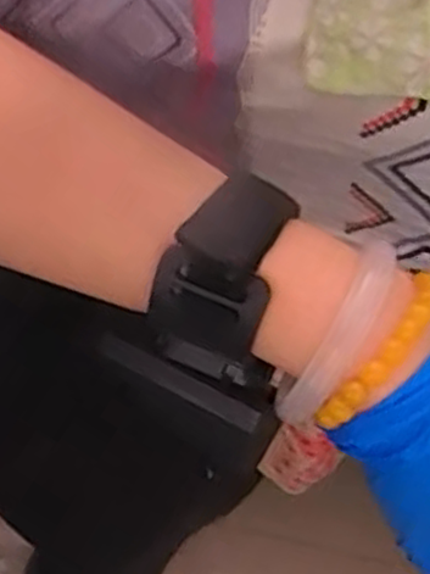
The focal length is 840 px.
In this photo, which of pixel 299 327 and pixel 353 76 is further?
pixel 353 76

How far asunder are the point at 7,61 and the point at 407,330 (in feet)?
0.508

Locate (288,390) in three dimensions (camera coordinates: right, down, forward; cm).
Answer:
(2.3, 3.3, 26.7)

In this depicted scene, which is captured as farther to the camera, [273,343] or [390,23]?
[390,23]

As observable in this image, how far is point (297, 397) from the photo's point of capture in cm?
26.4

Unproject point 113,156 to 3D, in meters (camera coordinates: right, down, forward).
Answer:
(-0.033, -0.042, 0.272)

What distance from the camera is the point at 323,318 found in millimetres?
253

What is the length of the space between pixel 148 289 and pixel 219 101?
0.111 m

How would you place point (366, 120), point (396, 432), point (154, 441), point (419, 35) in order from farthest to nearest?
point (154, 441), point (366, 120), point (419, 35), point (396, 432)

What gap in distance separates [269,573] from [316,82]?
931 mm

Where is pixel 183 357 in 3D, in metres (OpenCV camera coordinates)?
(-0.011, 0.024, 0.286)

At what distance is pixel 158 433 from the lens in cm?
54.8

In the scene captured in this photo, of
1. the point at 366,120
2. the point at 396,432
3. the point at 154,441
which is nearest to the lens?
the point at 396,432

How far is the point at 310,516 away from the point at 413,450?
2.933ft

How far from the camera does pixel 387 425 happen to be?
254 mm

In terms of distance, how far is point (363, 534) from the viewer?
1.071 meters

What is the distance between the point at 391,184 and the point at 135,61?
0.391 ft

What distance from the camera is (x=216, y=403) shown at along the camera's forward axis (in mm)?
292

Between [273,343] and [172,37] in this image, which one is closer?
[273,343]

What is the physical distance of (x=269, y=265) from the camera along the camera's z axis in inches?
9.99

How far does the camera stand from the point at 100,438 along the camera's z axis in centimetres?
54.6

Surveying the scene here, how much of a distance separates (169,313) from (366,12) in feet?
0.427

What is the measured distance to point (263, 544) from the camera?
44.66 inches
